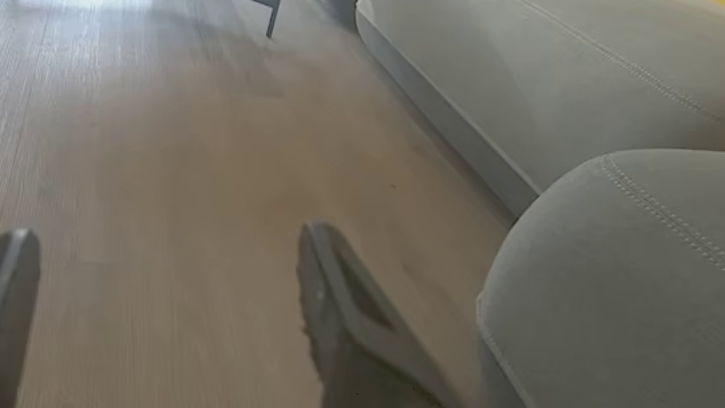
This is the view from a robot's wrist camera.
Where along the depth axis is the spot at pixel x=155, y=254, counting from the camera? 85.8 cm
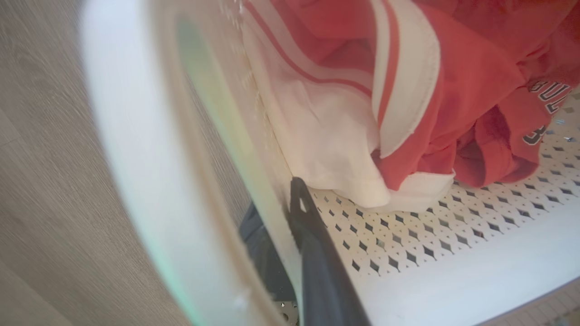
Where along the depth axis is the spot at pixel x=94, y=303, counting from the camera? 40.8 cm
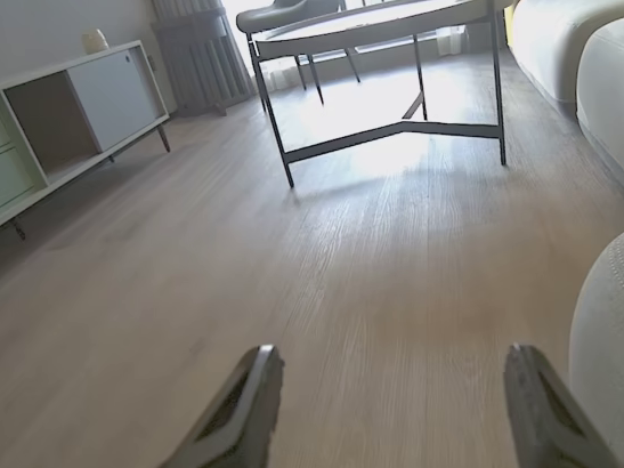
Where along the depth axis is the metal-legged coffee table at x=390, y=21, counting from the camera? 144.2 cm
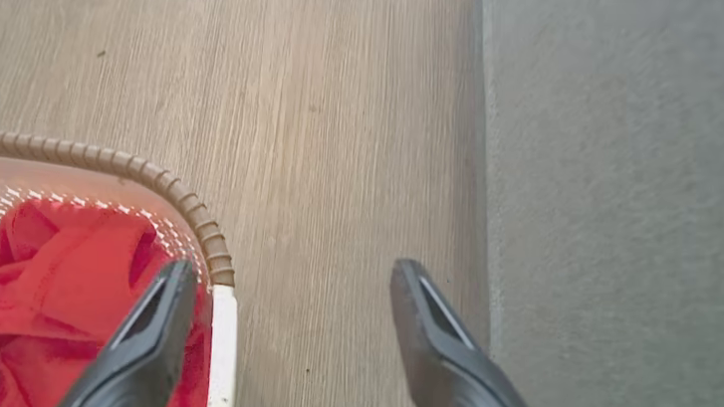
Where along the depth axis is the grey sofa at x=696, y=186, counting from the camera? 14.1 cm
